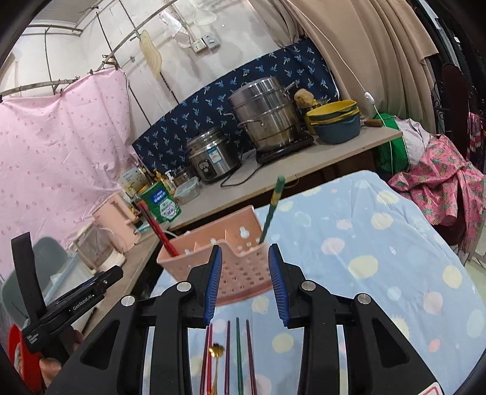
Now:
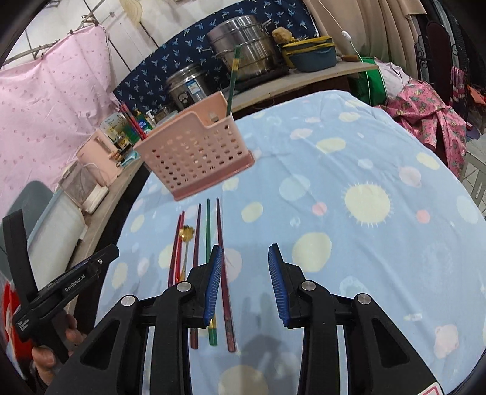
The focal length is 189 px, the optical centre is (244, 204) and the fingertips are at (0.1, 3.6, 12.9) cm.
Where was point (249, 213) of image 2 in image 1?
[280, 344]
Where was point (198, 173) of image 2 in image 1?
[227, 290]
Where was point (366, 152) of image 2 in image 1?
[397, 278]
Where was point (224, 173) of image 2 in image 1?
[253, 291]
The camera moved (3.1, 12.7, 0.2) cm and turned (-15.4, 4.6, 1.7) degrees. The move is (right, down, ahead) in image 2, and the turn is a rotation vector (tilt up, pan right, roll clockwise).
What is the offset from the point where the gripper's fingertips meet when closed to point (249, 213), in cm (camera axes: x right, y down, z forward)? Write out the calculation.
Same point in image 1: (280, 344)
Lens distortion: too large to triangulate
Estimated depth ≈ 26.9 cm
Right of the camera = (x - centre x) * depth / focal length = (249 - 244) * 26.9 / 189 = 0.7 cm
Down from the camera = (y - centre y) * depth / focal length = (213 - 204) * 26.9 / 189 = 1.3 cm
Offset = (right, down, depth) - fingertips = (0.7, 1.3, 26.9) - (0.1, 3.6, 12.9) = (0.6, -2.3, 14.0) cm
Between the fingers? no
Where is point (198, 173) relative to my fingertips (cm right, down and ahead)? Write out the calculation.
Same point in image 1: (227, 290)
Lens distortion: too large to triangulate
Estimated depth ≈ 34.1 cm
Right of the camera ≈ -8.5 cm
Down from the camera ≈ -5.8 cm
Offset = (right, down, depth) - fingertips = (-8.5, -5.8, 34.1) - (0.1, 3.6, 12.9) = (-8.6, -9.4, 21.2) cm
Between the fingers? no
